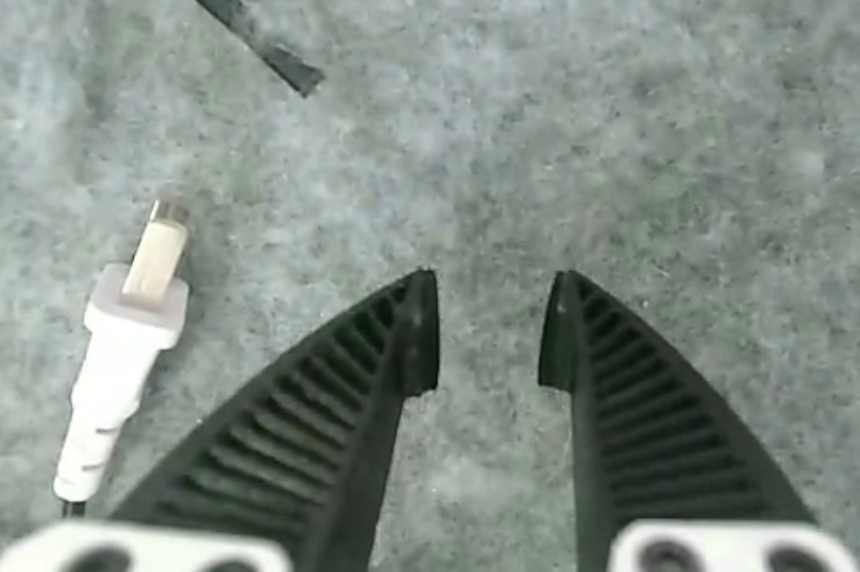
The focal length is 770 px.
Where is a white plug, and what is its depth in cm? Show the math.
Position in the image: (135, 312)
Opposite edges: (73, 502), (172, 204)
Span in the image = sqrt((172 - 73)**2 + (502 - 204)**2) = 314 px
Physical span ~ 5.4 cm
Depth = focal length * physical span / span in the image = 770 * 5.4 / 314 = 13.2 cm
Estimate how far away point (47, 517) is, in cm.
14.4
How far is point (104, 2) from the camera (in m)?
0.141
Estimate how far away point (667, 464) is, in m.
0.087
